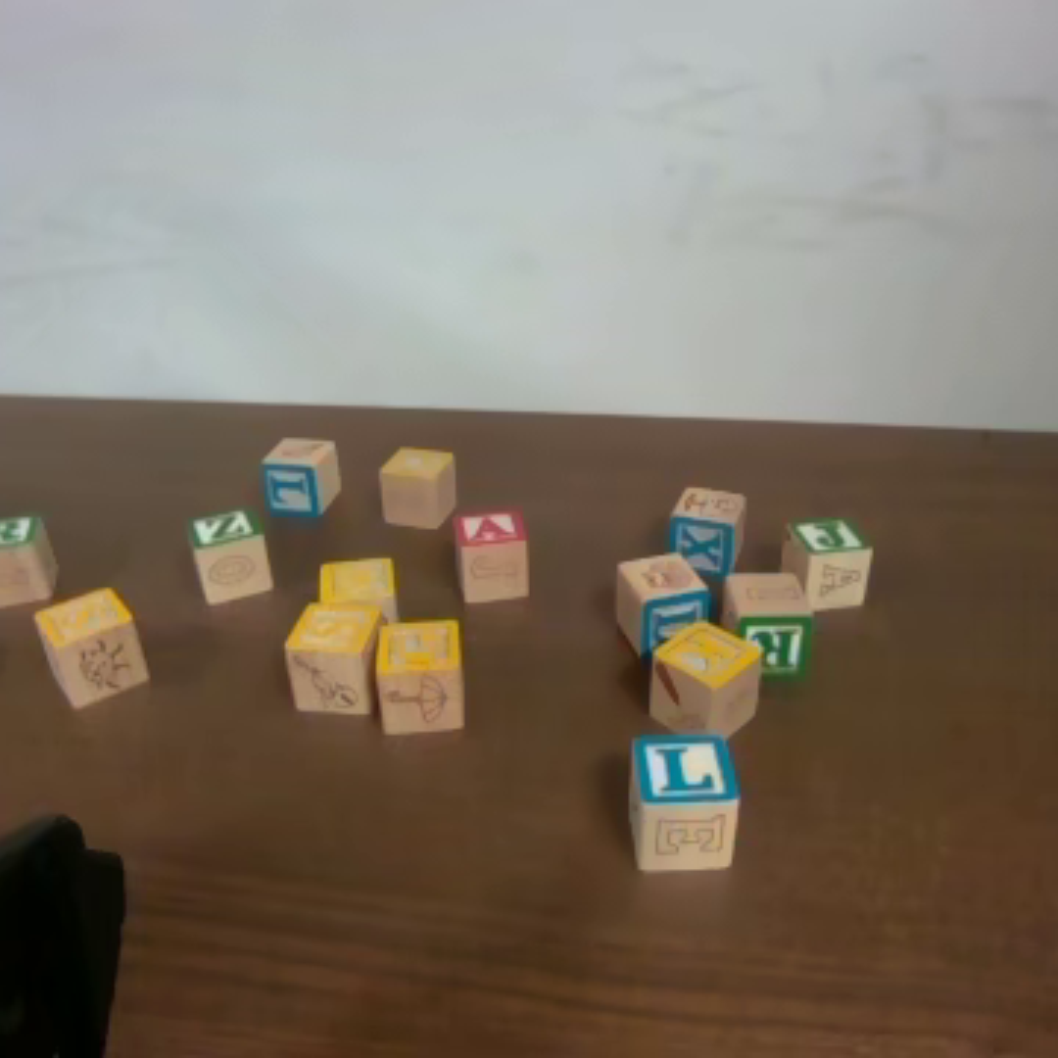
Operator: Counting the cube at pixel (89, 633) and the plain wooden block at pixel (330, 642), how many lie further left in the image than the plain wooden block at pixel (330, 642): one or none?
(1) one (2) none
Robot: (1) one
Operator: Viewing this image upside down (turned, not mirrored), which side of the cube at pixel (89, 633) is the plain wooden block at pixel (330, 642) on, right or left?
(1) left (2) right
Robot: (1) left
